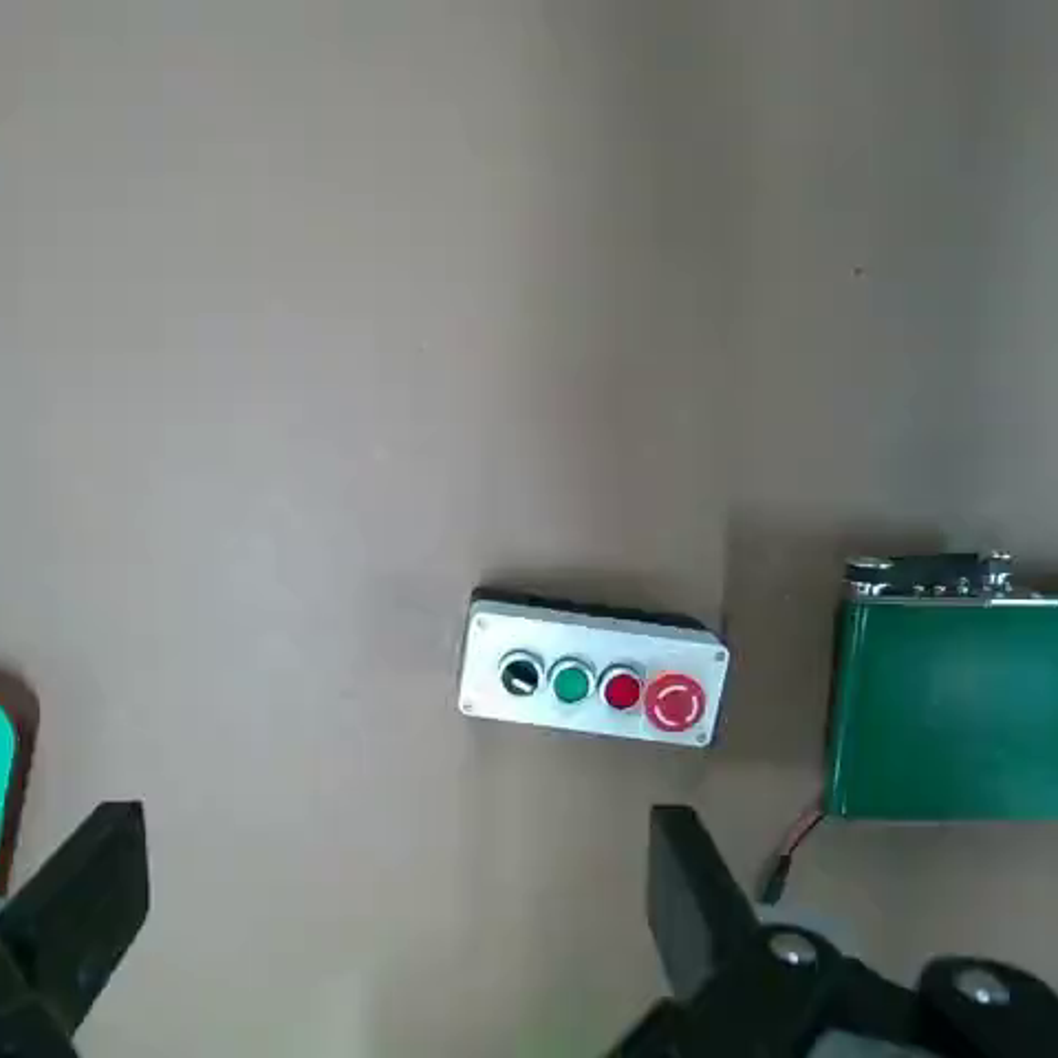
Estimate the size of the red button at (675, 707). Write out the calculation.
Real span: about 3.8 cm
Edges: (675, 673), (675, 732)
Span in the image = 732 - 673 = 59 px
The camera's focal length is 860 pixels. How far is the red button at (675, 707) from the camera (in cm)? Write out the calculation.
Distance = focal length * real span / span in the image = 860 * 3.8 / 59 = 55.4 cm
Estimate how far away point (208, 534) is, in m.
0.610
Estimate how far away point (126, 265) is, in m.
0.574
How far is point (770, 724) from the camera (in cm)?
63.6
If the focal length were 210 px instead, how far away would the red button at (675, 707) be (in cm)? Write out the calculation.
Distance = focal length * real span / span in the image = 210 * 3.8 / 59 = 13.5 cm
